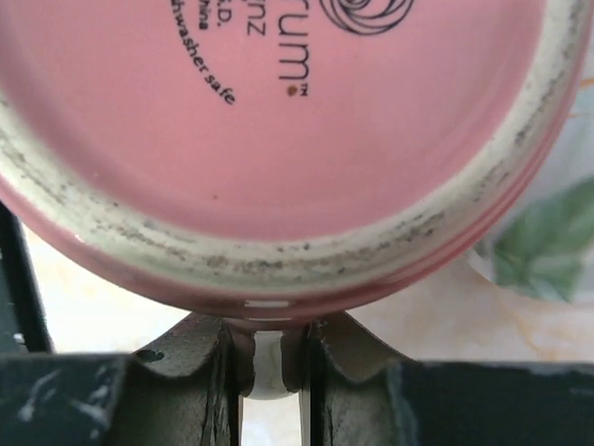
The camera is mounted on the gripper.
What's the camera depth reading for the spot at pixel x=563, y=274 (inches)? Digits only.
7.0
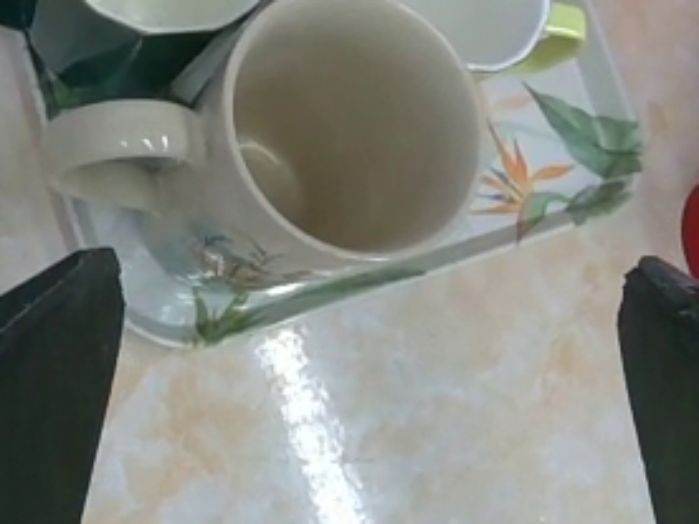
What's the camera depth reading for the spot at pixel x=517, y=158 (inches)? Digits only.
20.1
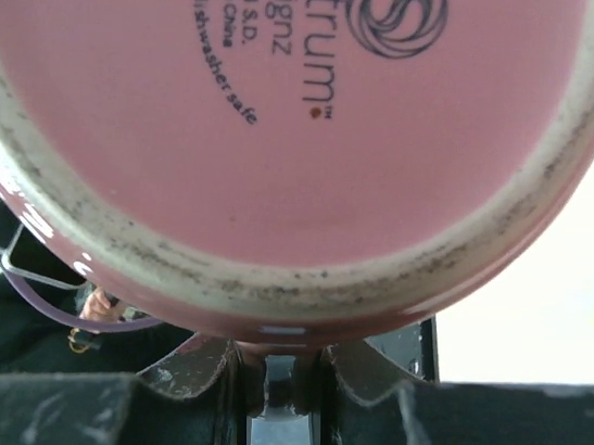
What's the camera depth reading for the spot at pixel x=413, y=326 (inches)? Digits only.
17.0
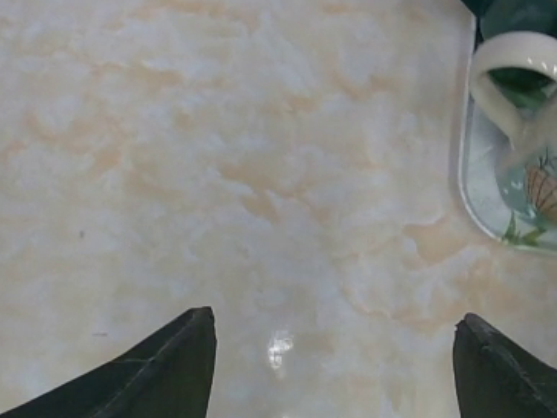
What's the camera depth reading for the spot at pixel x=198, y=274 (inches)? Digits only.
14.4
